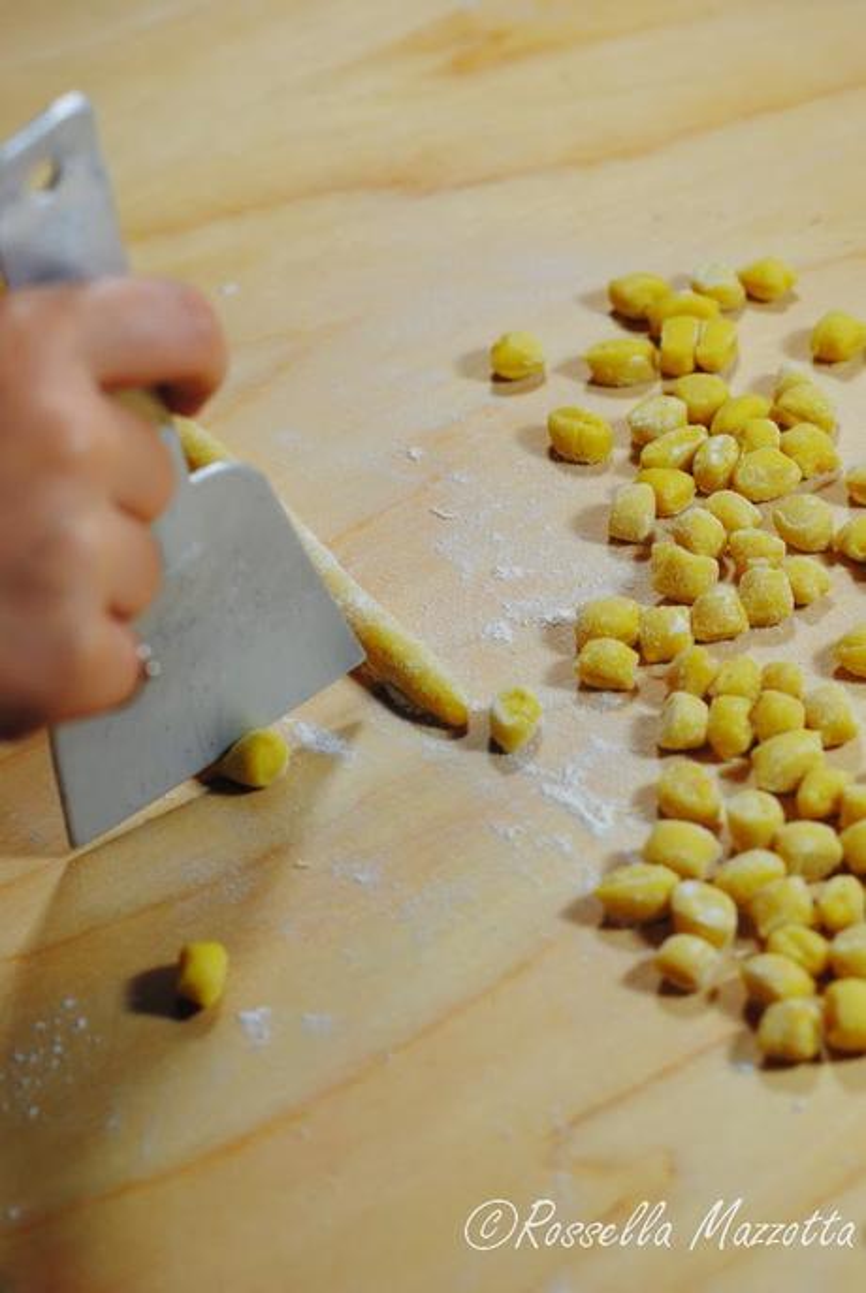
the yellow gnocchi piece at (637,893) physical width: 1.5 centimetres
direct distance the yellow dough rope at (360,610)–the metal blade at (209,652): 4.8 centimetres
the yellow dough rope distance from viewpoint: 57.0 centimetres
